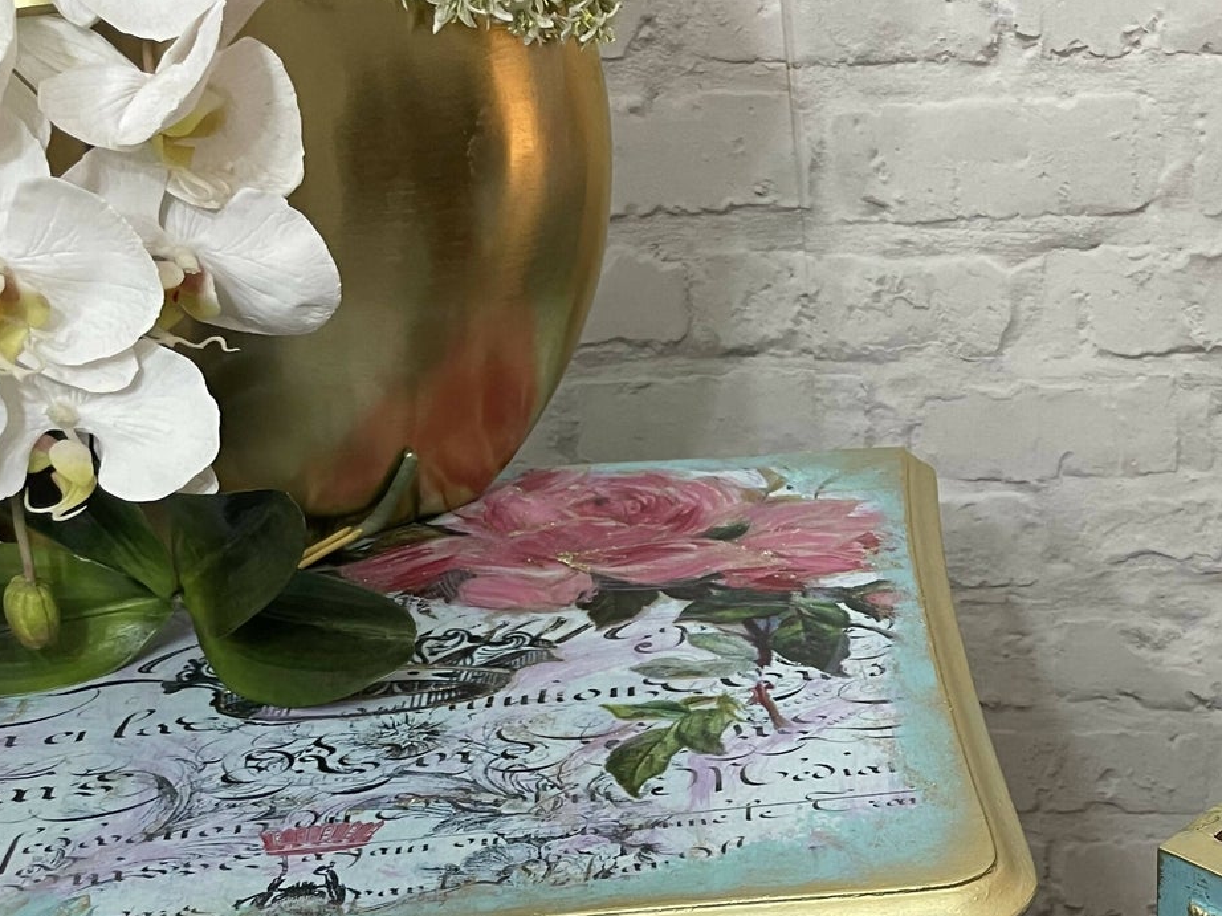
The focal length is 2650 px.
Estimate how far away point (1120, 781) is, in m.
1.380
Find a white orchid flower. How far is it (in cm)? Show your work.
Pixel: (179, 100)
Endpoints: (21, 56), (304, 134)
Span in pixels = √((304 - 21)² + (134 - 56)²) = 294 px
Real span ≈ 9.3 cm
Distance from the camera = focal length × real span / span in pixels = 2650 × 9.3 / 294 = 83.8 cm
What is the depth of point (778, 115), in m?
1.200
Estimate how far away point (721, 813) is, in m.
0.868
